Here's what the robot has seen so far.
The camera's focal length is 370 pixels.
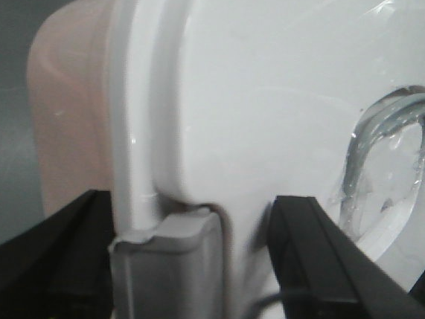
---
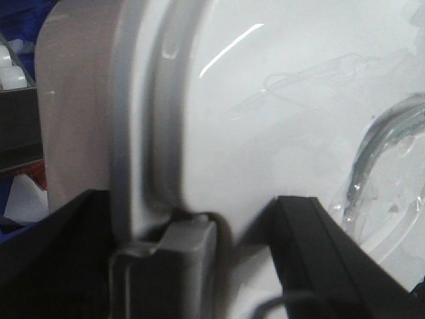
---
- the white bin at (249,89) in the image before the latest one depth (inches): 4
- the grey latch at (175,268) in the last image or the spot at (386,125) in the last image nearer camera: grey latch at (175,268) in the last image
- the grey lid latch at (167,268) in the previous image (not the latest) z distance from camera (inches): 3
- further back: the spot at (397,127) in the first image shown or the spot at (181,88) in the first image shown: spot at (397,127) in the first image shown
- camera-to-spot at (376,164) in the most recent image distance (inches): 5
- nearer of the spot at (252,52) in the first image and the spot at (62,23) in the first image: spot at (252,52) in the first image
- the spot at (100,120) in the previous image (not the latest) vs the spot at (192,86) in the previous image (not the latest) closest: spot at (192,86) in the previous image (not the latest)
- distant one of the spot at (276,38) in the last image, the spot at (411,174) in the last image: spot at (411,174) in the last image
